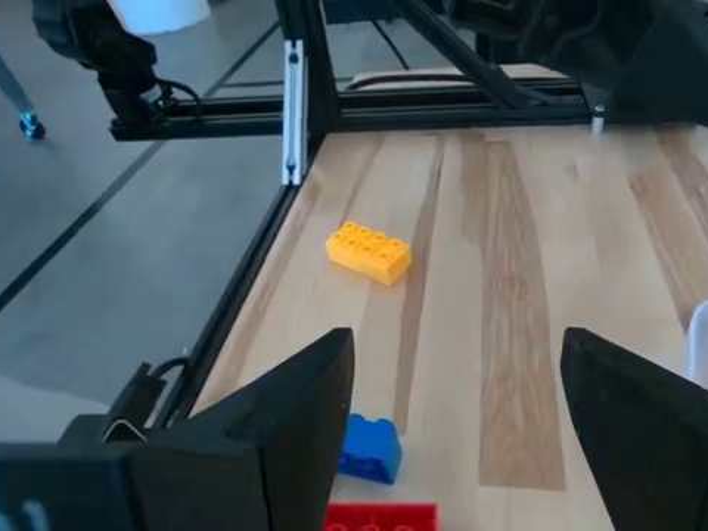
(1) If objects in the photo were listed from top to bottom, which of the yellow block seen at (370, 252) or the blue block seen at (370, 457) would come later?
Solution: The blue block.
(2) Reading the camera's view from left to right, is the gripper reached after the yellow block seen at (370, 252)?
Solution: Yes.
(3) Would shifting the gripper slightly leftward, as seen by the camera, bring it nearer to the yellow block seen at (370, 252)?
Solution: Yes.
